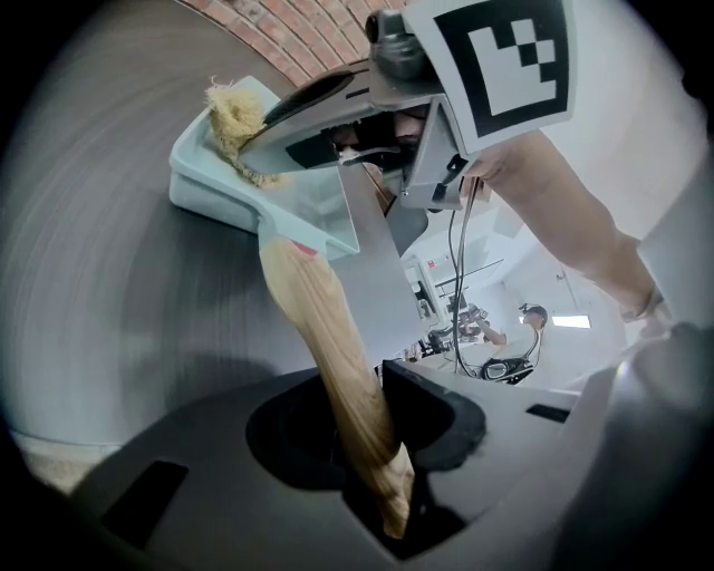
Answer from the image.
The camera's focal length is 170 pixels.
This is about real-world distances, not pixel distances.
the point at (x=240, y=157) to the point at (x=233, y=322) straight line = 4 inches
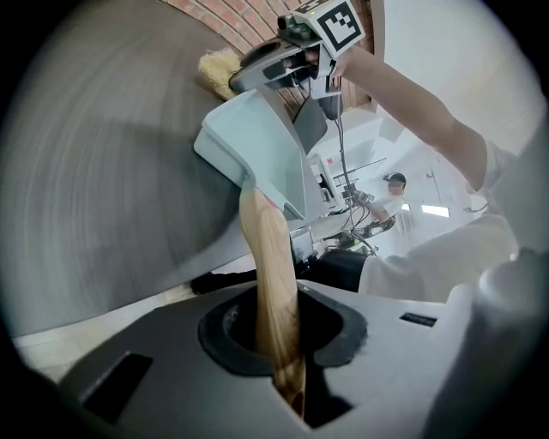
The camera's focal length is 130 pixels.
the point at (x=284, y=279) to the point at (x=171, y=159) straight line = 5 inches
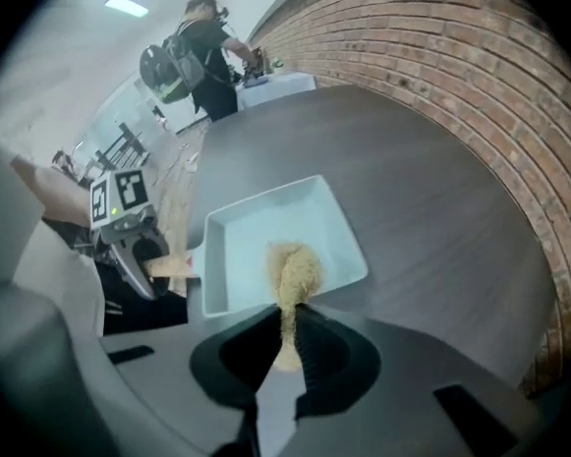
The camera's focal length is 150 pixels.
the point at (x=228, y=108) to the point at (x=410, y=224) straight line = 53 inches
